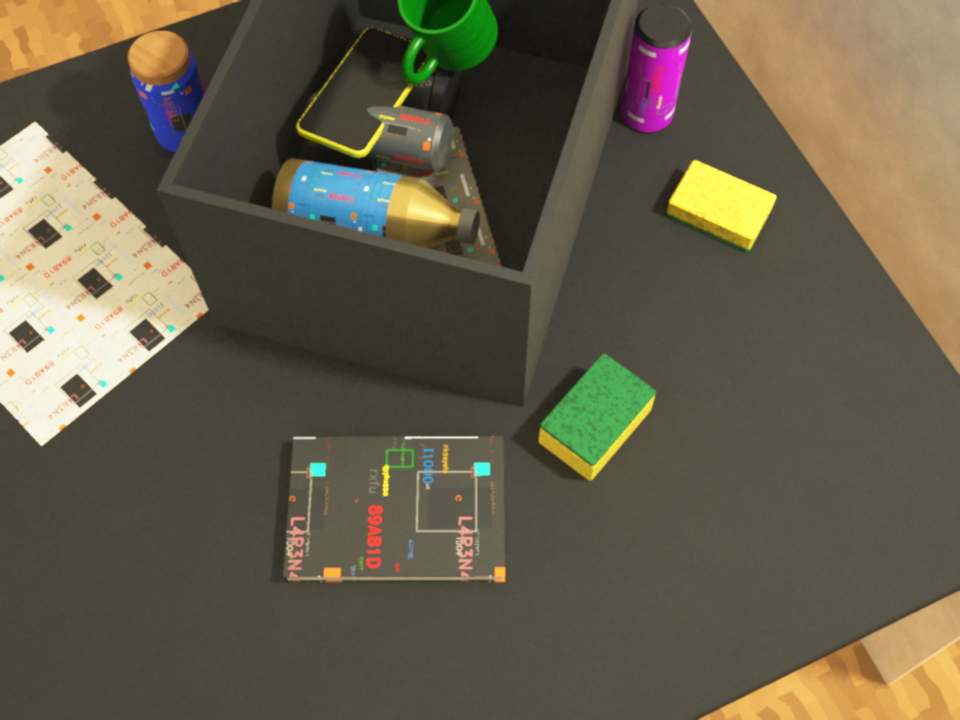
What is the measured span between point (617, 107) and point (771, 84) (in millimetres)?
246

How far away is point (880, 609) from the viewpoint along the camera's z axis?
1.000 meters

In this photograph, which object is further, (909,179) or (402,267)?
(909,179)

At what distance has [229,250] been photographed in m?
0.980

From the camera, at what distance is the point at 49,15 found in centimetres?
230.5

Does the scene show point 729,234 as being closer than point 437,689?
No

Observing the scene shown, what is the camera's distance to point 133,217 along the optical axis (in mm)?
1176

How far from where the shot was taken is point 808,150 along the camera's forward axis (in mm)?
1355

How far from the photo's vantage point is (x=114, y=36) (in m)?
2.280

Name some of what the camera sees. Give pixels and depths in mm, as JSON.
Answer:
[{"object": "jar", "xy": [166, 84], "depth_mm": 1117}, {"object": "bottle", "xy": [372, 203], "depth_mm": 1052}]

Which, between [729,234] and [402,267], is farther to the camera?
[729,234]

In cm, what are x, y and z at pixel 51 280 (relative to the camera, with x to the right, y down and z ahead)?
(-40.9, -7.6, 114.5)

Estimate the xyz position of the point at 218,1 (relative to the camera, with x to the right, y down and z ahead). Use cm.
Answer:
(-50.5, -69.3, 231.8)

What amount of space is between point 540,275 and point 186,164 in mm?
292

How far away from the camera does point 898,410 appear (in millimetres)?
1080

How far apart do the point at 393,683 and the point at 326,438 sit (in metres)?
0.219

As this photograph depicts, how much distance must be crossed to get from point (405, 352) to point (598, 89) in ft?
0.916

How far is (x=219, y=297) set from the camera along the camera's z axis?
3.499 ft
